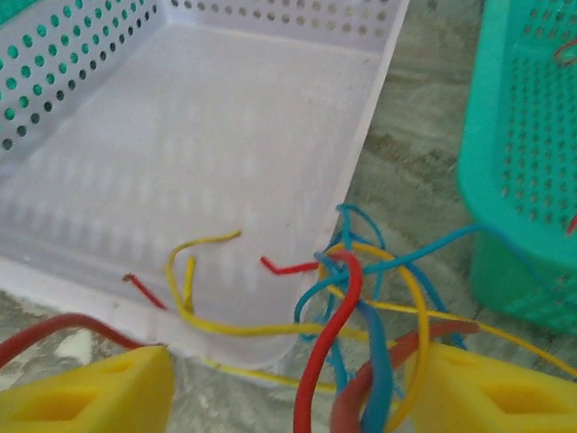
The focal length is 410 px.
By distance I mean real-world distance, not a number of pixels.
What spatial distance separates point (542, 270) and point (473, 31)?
0.344 meters

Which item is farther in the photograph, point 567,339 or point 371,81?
point 371,81

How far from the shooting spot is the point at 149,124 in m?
0.322

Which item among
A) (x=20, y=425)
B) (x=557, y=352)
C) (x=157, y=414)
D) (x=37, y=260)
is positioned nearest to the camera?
(x=20, y=425)

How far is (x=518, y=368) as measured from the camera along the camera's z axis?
7.6 centimetres

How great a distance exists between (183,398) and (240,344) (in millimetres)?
91

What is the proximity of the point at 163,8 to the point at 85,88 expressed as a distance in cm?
12.9

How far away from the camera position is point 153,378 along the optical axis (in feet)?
0.275

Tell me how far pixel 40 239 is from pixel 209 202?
0.364 ft

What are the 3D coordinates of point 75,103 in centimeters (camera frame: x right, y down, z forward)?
(-18.0, -9.6, 33.5)

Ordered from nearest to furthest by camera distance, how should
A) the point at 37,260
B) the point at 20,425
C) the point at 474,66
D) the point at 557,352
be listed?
the point at 20,425 → the point at 474,66 → the point at 557,352 → the point at 37,260

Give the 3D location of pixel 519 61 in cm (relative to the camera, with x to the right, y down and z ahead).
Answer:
(20.7, -13.9, 36.0)

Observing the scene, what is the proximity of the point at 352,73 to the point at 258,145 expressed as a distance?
12.0 cm

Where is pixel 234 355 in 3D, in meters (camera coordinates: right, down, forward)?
(-0.018, 0.045, 0.132)

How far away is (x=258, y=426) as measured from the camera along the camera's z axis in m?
0.194

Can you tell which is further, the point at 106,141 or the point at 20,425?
the point at 106,141

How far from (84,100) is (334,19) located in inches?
9.05

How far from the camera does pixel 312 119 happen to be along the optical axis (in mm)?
321

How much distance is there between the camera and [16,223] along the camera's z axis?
0.875 ft

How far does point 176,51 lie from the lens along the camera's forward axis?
0.384 meters

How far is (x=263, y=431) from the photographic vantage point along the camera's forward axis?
192 mm

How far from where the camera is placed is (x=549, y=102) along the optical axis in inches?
12.89
